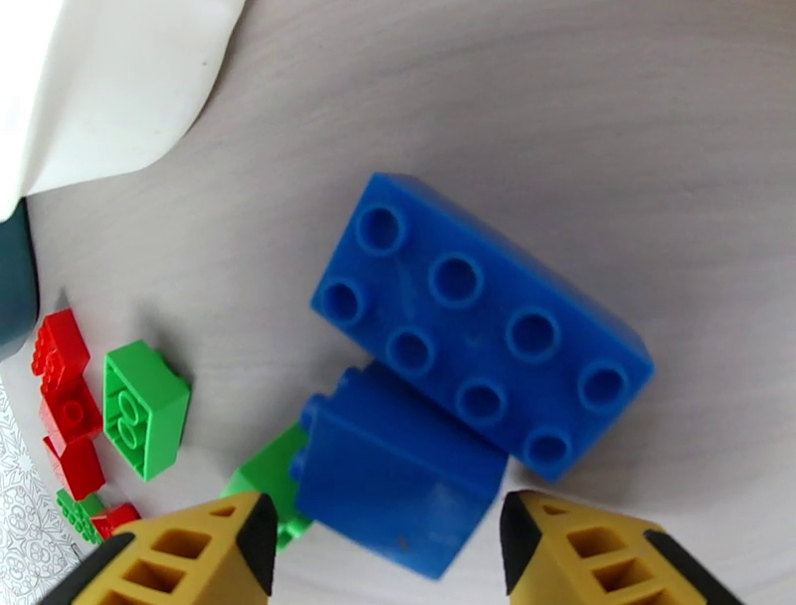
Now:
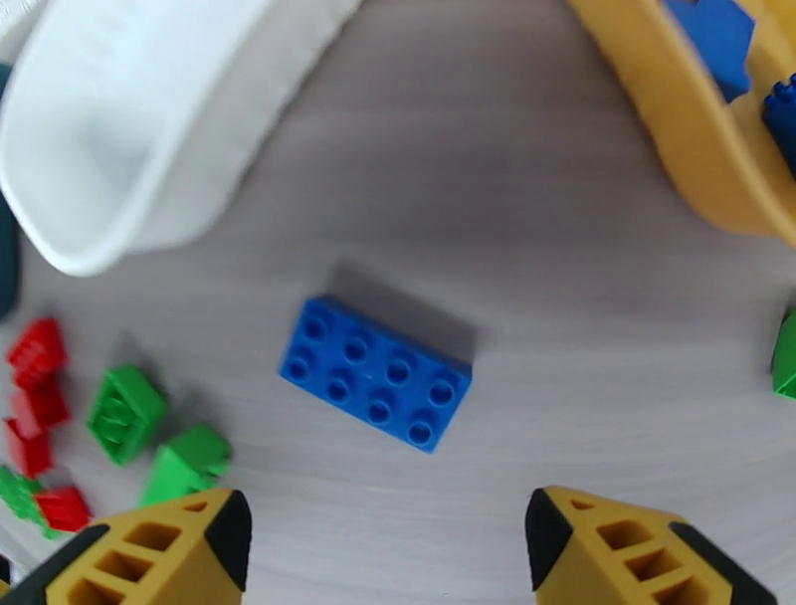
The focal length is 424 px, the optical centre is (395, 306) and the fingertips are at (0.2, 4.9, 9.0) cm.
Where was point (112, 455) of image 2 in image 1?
[135, 464]
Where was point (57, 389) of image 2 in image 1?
[89, 395]
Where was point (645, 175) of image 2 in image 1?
out of view
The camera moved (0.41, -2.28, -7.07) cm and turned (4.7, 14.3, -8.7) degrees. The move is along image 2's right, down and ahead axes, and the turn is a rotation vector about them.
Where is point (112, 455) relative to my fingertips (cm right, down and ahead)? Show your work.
Match in image 1: (135, 464)
Lens distortion: small
With the camera's turn undone = (135, 464) rotated by (-4.7, -14.3, 8.7) degrees = (-88, 486)
Shift in x = -88 − 112 = -200 px
Pixels from centre = -88 − 395 = -483 px
Depth = (focal length × move right − pixels from centre × move ahead) / shift = (424 × 0.41 − (-483) × (-7.07)) / (-200) = (173.84 − 3414.81) / (-200) = -3240.97 / (-200) = 16.2 cm
Right of the camera ≈ -14.1 cm
Down from the camera ≈ 7.4 cm
Offset = (right, down, depth) − fingertips = (-14.1, 7.4, 16.2) − (0.2, 4.9, 9.0) = (-14.3, 2.5, 7.2) cm
Between the fingers? no
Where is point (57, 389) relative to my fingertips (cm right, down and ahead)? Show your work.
Match in image 1: (89, 395)
Lens distortion: too large to triangulate
Estimated depth ≈ 20.2 cm
Right of the camera ≈ -22.6 cm
Down from the camera ≈ 5.5 cm
Offset = (right, down, depth) − fingertips = (-22.6, 5.5, 20.2) − (0.2, 4.9, 9.0) = (-22.8, 0.6, 11.2) cm
Between the fingers? no
